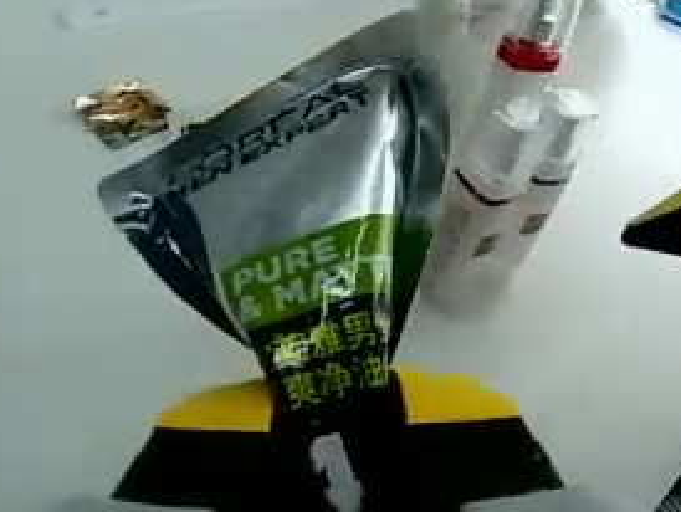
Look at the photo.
> Find the difference in distance from the camera, the small gold wrapper located at (123, 115) versus the red collar located at (528, 55). I need it in centimeters. A rough figure will do. Use a full sentence.
Subtracting the depth of the red collar located at (528, 55) from that of the small gold wrapper located at (123, 115) gives 10 cm.
> Along the viewing direction, how far away is point (237, 31)? I need it in centimeters. A rough figure will do. Tell me briefly.
Looking through the camera, point (237, 31) is about 48 cm away.
> What's the distance to point (595, 401) from the camera position? I need it in centimeters. A rough figure will do. Tell me briefly.
Looking through the camera, point (595, 401) is about 26 cm away.
> The red collar located at (528, 55) from the small gold wrapper located at (123, 115), distance? I need it in centimeters. A rough figure will do. Use a full sentence.
The straight-line distance between the red collar located at (528, 55) and the small gold wrapper located at (123, 115) is 28 cm.
> Figure out the depth difference between point (232, 100) and the closer point (83, 242)
I need it in centimeters. A rough figure will do. Use a full sentence.
Point (232, 100) is more remote from the camera than point (83, 242) by 12 cm.
> Let me know the depth of point (635, 324). I need it in centimeters. A rough figure will do. Tell me briefly.
Along the camera's viewing axis, point (635, 324) is 31 cm out.
